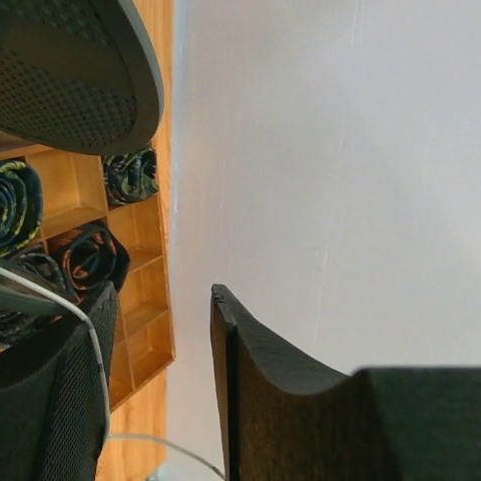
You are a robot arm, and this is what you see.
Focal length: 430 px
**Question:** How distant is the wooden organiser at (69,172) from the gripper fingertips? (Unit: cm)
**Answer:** 36.6 centimetres

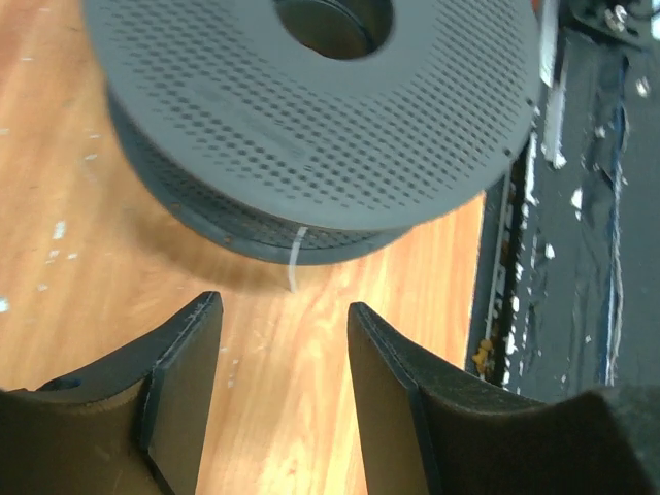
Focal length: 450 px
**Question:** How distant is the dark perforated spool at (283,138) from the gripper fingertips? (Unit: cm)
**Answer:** 6.1 centimetres

